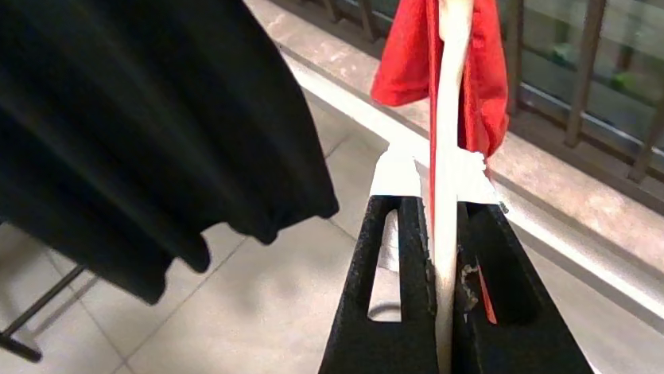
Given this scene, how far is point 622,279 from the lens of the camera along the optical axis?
3.334ft

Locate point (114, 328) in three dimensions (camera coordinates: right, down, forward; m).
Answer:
(-0.582, 0.382, 1.448)

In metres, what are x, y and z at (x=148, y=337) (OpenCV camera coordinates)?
(-0.477, 0.396, 1.398)

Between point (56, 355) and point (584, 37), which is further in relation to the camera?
point (56, 355)

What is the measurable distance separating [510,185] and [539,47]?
279mm

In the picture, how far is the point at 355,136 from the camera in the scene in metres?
1.49

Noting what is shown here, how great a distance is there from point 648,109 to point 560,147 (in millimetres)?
181

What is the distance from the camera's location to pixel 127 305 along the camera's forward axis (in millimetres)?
1475

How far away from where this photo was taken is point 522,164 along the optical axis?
0.99 m

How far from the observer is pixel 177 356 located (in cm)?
134.0

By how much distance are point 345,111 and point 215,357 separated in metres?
0.73

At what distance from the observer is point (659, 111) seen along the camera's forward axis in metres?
0.72

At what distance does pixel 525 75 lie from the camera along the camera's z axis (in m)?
0.94

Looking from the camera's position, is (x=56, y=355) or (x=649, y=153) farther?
(x=56, y=355)

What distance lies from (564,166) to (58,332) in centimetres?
139.9

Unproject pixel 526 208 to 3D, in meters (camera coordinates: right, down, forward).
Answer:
(0.430, 0.049, 1.098)

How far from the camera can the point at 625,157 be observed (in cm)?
88.4

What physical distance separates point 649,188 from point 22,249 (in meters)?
1.75

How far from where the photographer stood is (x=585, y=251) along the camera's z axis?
3.458 ft

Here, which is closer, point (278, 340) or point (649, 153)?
point (649, 153)

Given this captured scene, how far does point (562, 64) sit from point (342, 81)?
1.804 feet
